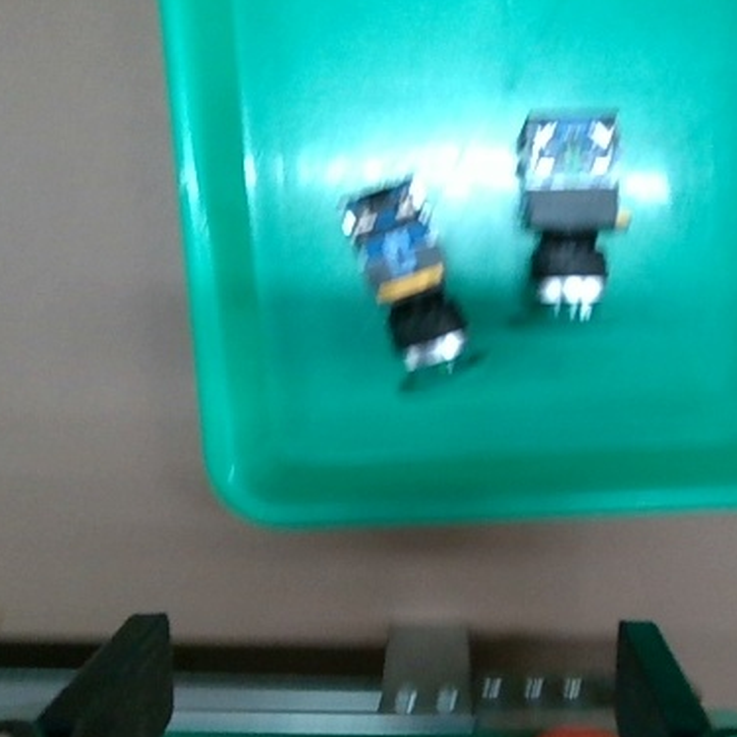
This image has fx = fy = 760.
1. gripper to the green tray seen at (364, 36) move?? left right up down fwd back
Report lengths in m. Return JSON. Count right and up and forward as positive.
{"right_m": -0.021, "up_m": 0.170, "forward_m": 0.150}
